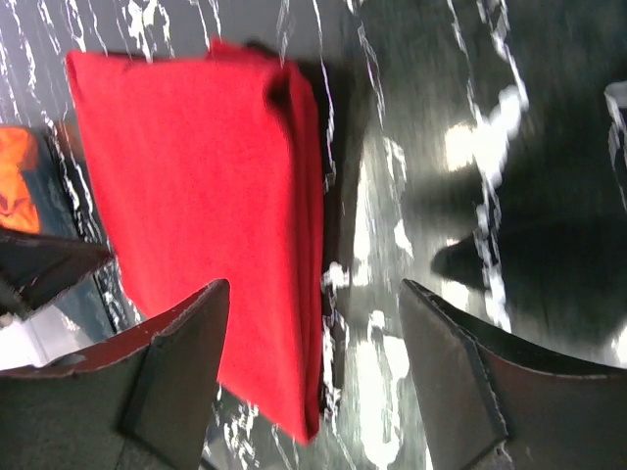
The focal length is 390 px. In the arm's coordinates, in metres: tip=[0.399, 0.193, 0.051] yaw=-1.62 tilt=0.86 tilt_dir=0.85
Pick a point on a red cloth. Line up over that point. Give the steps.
Red cloth: pixel (203, 146)
Spot straight below the gripper: (370, 258)
Offset right in the image ≈ -0.081 m
Offset up in the image ≈ 0.046 m
Image right, in the arm's axes = (cos(yaw), sin(yaw)) = (cos(-1.62), sin(-1.62)) = (-0.049, -0.999)
Image up, in the arm's axes = (-sin(yaw), cos(yaw)) = (0.999, -0.049)
Move = offset right · image right + offset up · image up = -0.081 · (-0.049, -0.999) + 0.046 · (0.999, -0.049) = (0.050, 0.079) m
Target = tip + move = (0.399, 0.193) + (0.050, 0.079) = (0.449, 0.272) m
Length of the move = √(0.050² + 0.079²) = 0.093 m
Lined up before the move (within 0.02 m)? 0.093 ≥ 0.02, so no
